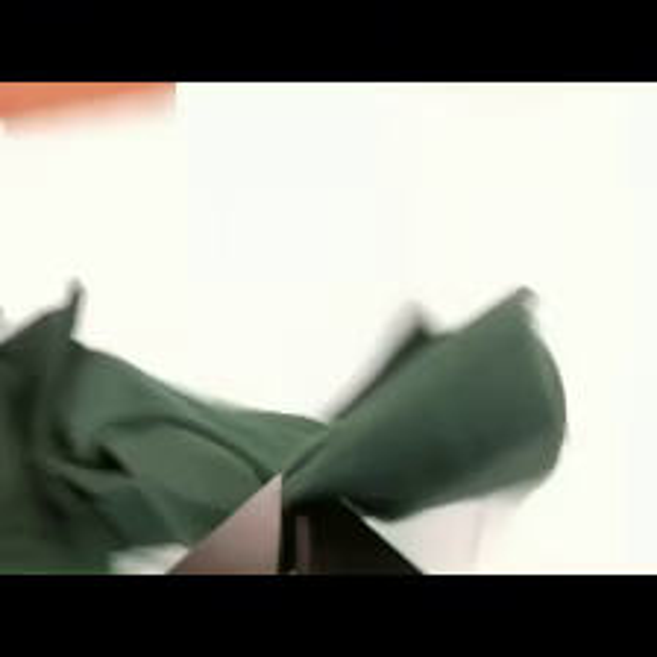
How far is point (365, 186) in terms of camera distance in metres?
0.495

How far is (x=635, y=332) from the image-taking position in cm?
38.9

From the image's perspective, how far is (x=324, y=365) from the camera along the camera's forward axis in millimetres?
502

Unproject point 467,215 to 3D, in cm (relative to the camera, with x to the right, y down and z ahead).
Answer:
(12.2, -10.0, 44.9)

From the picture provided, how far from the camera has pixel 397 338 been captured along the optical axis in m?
0.471

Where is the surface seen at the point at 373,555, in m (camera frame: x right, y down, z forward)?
(0.018, 0.039, 0.138)

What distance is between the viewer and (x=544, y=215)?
420mm

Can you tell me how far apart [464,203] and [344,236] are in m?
0.094

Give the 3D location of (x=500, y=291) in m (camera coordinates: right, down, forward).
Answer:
(0.139, -0.047, 0.434)

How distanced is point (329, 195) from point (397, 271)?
0.086 metres

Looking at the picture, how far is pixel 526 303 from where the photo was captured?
0.423 m

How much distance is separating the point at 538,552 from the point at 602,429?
0.081 metres

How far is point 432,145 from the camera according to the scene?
465 millimetres

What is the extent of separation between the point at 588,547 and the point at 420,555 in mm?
101

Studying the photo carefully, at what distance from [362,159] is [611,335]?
0.216 meters

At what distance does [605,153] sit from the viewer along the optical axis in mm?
406

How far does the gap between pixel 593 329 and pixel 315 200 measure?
8.92 inches

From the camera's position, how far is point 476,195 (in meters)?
0.445
